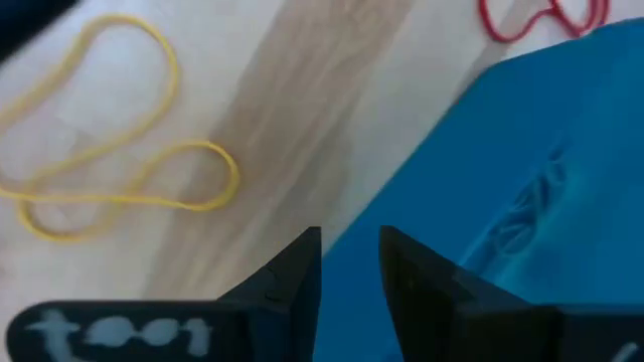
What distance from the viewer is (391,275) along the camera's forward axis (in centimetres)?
9.2

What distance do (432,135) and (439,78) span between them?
0.027 metres

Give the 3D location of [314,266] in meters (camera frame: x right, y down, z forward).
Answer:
(-0.002, 0.020, 0.080)

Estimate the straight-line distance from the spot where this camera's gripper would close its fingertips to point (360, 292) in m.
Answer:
0.027

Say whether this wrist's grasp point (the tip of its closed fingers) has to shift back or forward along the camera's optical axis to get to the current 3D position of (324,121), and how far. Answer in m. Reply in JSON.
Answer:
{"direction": "forward", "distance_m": 0.034}

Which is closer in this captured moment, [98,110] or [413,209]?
[98,110]

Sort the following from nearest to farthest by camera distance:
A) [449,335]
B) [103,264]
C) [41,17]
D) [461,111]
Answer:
[449,335], [41,17], [103,264], [461,111]

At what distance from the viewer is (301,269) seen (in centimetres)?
7.3

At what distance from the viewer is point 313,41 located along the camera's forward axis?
13.3 cm

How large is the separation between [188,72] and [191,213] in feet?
0.180

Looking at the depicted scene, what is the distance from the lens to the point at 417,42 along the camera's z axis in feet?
0.490

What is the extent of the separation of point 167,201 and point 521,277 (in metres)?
0.214

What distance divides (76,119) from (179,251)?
61mm

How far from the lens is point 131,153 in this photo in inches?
4.71

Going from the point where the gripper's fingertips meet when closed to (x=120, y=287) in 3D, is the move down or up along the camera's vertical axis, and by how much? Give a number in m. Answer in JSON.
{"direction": "down", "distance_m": 0.022}

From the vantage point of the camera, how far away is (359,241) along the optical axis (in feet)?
0.474

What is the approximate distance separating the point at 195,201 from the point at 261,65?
60 mm

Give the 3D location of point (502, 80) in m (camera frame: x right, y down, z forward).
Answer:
(0.082, -0.048, 0.149)

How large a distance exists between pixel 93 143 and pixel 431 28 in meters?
0.148

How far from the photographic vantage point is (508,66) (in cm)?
15.3

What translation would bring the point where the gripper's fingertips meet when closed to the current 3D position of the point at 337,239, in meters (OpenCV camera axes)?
(-0.004, 0.008, 0.050)

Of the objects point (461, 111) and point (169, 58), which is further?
point (461, 111)

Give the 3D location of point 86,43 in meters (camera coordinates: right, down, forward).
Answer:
(-0.079, -0.047, 0.107)

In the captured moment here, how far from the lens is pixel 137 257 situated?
5.10 inches

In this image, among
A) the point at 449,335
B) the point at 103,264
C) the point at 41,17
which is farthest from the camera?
the point at 103,264

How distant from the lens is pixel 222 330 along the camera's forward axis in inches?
1.40
